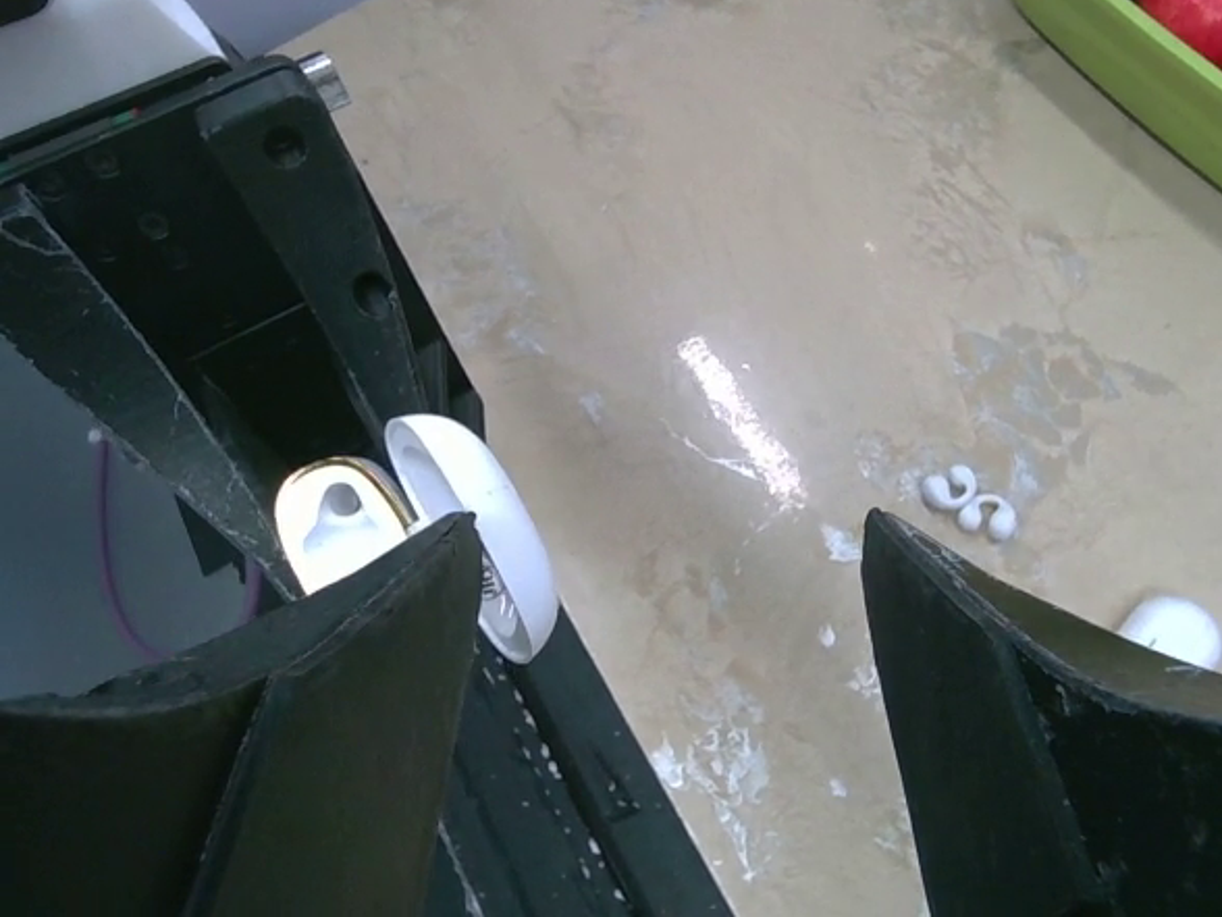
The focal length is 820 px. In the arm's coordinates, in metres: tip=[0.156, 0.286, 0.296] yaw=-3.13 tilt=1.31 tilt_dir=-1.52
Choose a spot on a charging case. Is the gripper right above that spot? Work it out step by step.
Charging case: at (339, 512)
Where the gripper would land: (754, 700)
Error right in the picture ≈ -0.064 m
Error up in the picture ≈ 0.005 m
Picture right, in the arm's axes = (cos(yaw), sin(yaw)) = (cos(-3.13), sin(-3.13)) = (-1.000, -0.012)
Picture up, in the arm's axes = (-sin(yaw), cos(yaw)) = (0.012, -1.000)
Move = error right · picture right + error up · picture up = -0.064 · (-1.000, -0.012) + 0.005 · (0.012, -1.000) = (0.064, -0.004) m
New position = tip + move = (0.156, 0.286) + (0.064, -0.004) = (0.220, 0.282) m
Distance to move = √(0.064² + (-0.004)²) = 0.064 m
Lined up (within 0.02 m)? 0.064 ≥ 0.02, so no
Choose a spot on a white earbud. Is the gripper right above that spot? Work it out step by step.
White earbud: at (940, 489)
Where the gripper would land: (754, 700)
Error right in the picture ≈ 0.098 m
Error up in the picture ≈ 0.100 m
Picture right, in the arm's axes = (cos(yaw), sin(yaw)) = (cos(-3.13), sin(-3.13)) = (-1.000, -0.012)
Picture up, in the arm's axes = (-sin(yaw), cos(yaw)) = (0.012, -1.000)
Move = error right · picture right + error up · picture up = 0.098 · (-1.000, -0.012) + 0.100 · (0.012, -1.000) = (-0.097, -0.101) m
New position = tip + move = (0.156, 0.286) + (-0.097, -0.101) = (0.059, 0.185) m
Distance to move = √((-0.097)² + (-0.101)²) = 0.140 m
Lined up (within 0.02 m)? 0.140 ≥ 0.02, so no
